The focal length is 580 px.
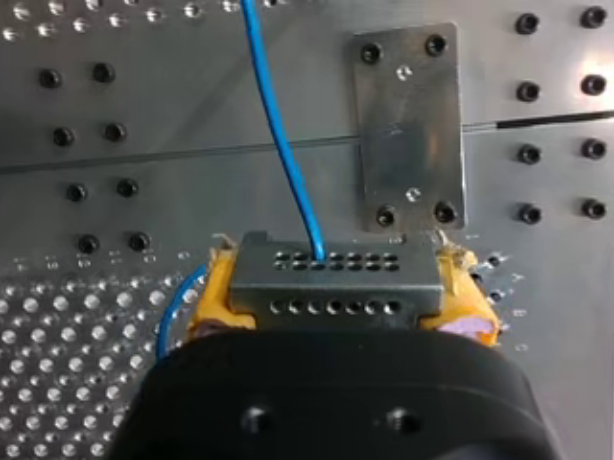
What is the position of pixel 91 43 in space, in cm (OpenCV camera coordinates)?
(-11.7, -10.2, 32.7)

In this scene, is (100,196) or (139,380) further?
(139,380)

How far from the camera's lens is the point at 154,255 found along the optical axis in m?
0.352

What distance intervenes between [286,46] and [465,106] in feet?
0.324

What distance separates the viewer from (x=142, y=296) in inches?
14.17

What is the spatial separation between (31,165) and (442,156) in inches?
9.36

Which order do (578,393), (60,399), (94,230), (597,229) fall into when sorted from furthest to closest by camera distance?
(60,399) > (94,230) > (578,393) > (597,229)

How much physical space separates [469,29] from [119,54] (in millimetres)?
187

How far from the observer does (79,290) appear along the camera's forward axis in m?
0.366

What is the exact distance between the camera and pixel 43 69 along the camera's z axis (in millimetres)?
335

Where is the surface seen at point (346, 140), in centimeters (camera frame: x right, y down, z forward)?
(2.2, -4.9, 31.6)

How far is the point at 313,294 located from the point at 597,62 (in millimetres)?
242

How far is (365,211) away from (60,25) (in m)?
0.195

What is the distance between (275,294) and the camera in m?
0.116

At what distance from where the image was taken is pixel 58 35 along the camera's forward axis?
0.329 metres

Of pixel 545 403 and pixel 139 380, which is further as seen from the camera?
pixel 139 380

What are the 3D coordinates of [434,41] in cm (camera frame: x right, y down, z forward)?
(6.4, -9.5, 29.2)

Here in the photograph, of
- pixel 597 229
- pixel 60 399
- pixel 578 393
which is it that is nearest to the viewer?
pixel 597 229

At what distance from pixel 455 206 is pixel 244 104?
5.03 inches

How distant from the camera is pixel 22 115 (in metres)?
0.344

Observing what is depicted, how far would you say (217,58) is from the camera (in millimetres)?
317

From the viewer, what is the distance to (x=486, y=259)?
317mm

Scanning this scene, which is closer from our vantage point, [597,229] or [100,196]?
[597,229]
